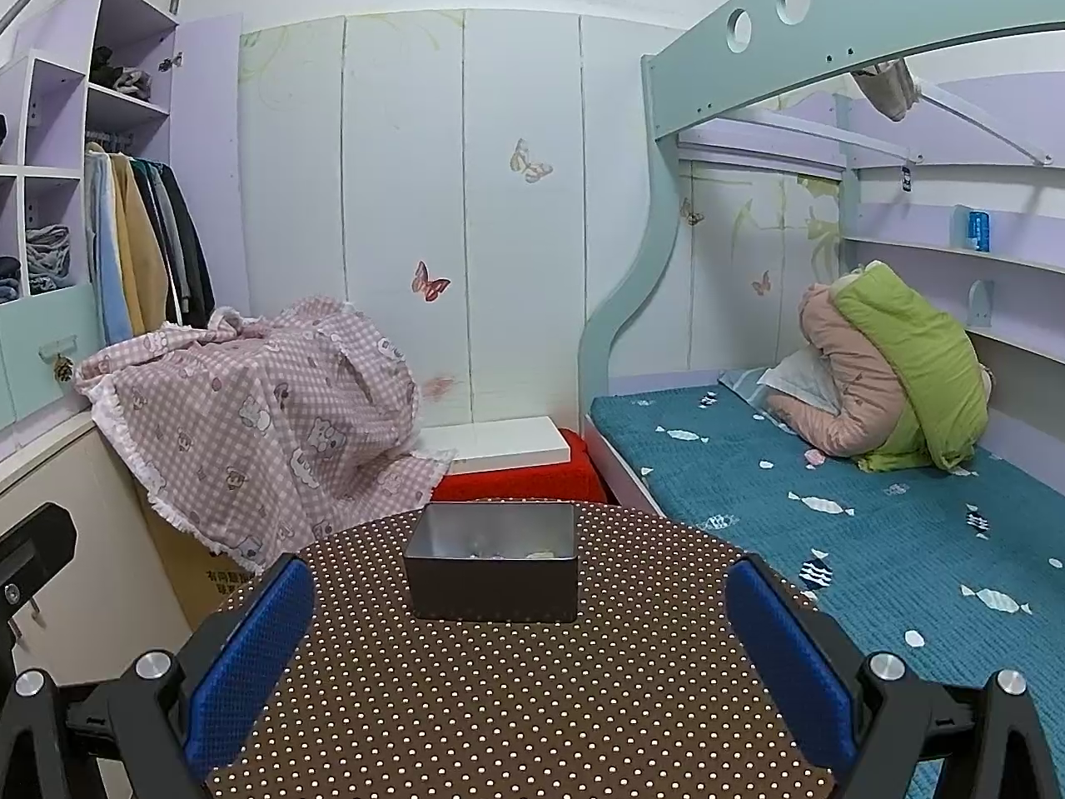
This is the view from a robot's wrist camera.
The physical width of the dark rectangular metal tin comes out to 5.5 in.
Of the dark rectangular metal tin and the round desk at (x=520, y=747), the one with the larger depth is the dark rectangular metal tin.
